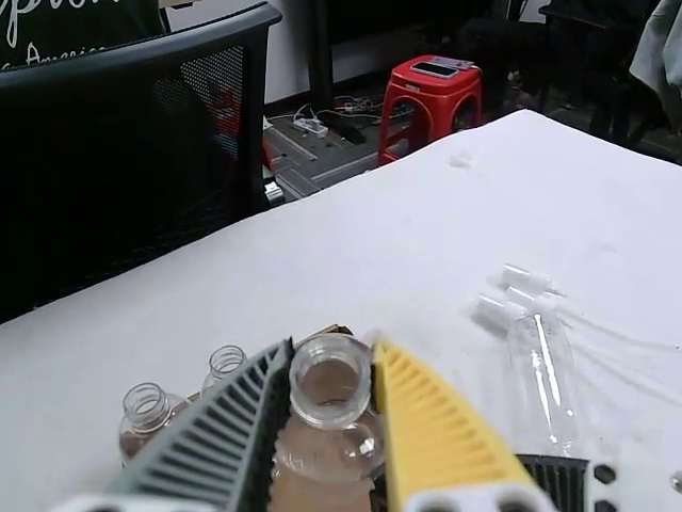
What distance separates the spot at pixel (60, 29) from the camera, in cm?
65.8cm.
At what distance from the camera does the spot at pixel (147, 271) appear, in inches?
18.5in.
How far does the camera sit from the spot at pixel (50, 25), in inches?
25.7in.
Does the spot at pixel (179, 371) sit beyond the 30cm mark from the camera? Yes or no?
Yes.
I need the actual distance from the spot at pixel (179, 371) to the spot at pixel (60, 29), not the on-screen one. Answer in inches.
21.8in.
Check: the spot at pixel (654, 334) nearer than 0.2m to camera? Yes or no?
No.
